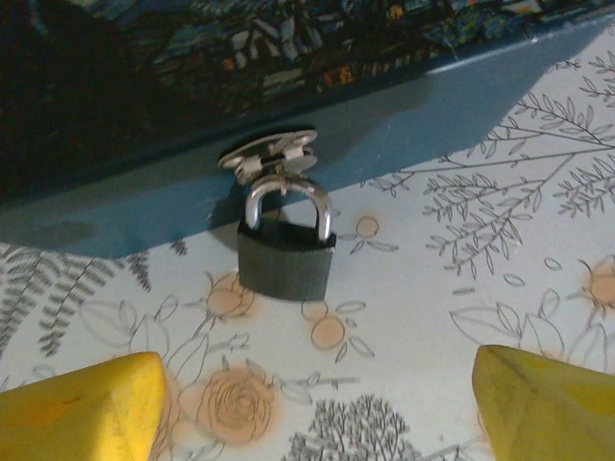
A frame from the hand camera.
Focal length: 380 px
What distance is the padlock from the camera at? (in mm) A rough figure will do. 117
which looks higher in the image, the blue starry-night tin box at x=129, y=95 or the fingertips the blue starry-night tin box at x=129, y=95
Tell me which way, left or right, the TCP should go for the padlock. left
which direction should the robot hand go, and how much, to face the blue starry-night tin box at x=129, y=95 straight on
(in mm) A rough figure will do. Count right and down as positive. (-39, -64)
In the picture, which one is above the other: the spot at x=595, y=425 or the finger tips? the finger tips
